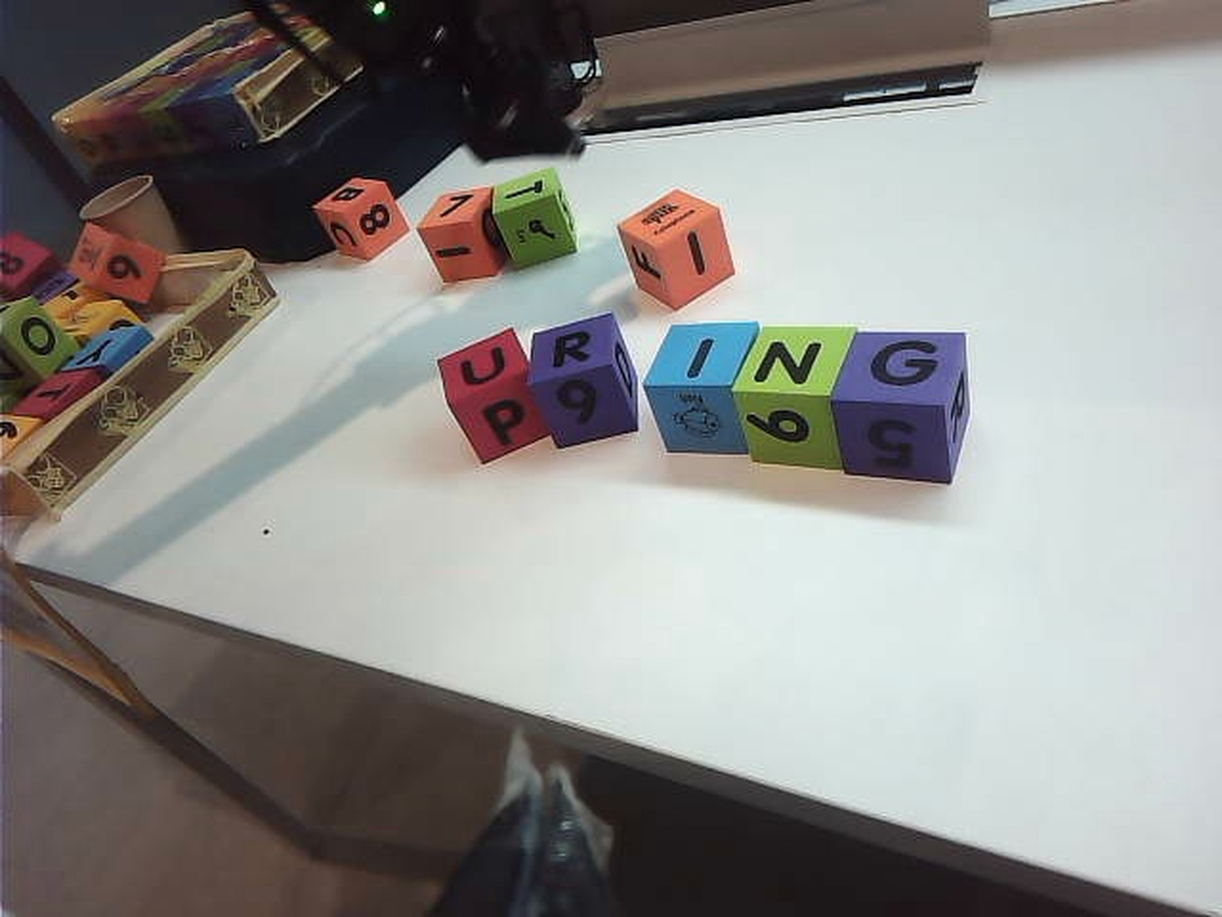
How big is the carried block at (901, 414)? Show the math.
Physical size ≈ 6.9 cm
Opposite edges: (901, 333), (901, 478)
Size in the image = 478 - 333 = 145 px
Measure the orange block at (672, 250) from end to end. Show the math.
Physical size ≈ 7.1 cm
Opposite edges: (634, 274), (722, 221)
Size in the image = √((722 - 634)² + (274 - 221)²) = 103 px
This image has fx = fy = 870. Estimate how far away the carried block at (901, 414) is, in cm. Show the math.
Distance = focal length × physical size / size in the image = 870 × 6.9 / 145 = 41.4 cm
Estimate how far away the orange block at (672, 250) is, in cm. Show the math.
Distance = focal length × physical size / size in the image = 870 × 7.1 / 103 = 60.0 cm
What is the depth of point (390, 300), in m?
0.72
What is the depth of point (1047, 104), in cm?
62.6
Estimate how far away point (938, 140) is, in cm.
63.5
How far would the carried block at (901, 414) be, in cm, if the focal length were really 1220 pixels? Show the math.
Distance = focal length × physical size / size in the image = 1220 × 6.9 / 145 = 58.1 cm
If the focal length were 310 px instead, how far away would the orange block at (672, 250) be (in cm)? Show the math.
Distance = focal length × physical size / size in the image = 310 × 7.1 / 103 = 21.4 cm
